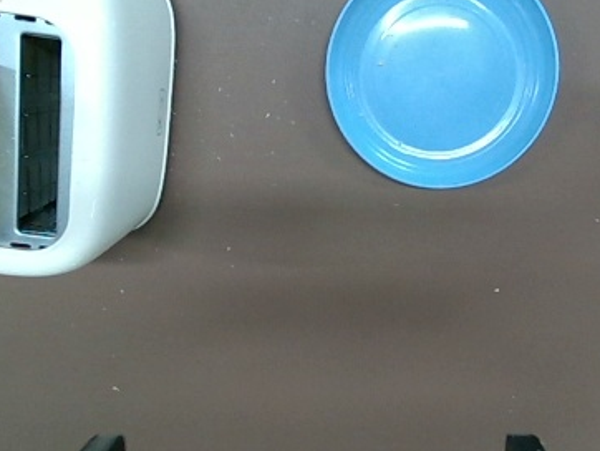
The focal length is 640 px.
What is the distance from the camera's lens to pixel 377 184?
58.2cm

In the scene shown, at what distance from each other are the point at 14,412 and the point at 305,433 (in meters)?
0.285

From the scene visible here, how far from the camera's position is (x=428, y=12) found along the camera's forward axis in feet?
1.754

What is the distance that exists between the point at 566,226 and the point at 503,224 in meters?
0.060

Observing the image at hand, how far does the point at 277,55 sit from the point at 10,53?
220 millimetres

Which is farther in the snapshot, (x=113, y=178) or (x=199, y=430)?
(x=199, y=430)

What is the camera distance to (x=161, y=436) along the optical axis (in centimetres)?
65.6

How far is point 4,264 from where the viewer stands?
0.444m

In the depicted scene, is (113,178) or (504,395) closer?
(113,178)

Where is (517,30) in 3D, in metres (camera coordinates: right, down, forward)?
(0.186, -0.166, 0.529)

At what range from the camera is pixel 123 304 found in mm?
623

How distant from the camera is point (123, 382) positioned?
0.643 meters

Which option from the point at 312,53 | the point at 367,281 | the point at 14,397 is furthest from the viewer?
the point at 14,397

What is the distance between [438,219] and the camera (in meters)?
0.588

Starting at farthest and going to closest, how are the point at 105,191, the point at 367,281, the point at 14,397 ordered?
the point at 14,397 > the point at 367,281 > the point at 105,191

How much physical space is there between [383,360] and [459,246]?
135 millimetres

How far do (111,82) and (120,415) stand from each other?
0.365 m

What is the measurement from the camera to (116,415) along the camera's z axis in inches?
25.68

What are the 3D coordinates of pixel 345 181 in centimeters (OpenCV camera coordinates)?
(4.2, -4.0, 58.3)

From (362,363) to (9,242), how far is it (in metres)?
0.336

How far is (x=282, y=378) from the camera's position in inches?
24.98

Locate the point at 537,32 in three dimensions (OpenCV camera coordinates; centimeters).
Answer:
(20.1, -16.3, 52.1)
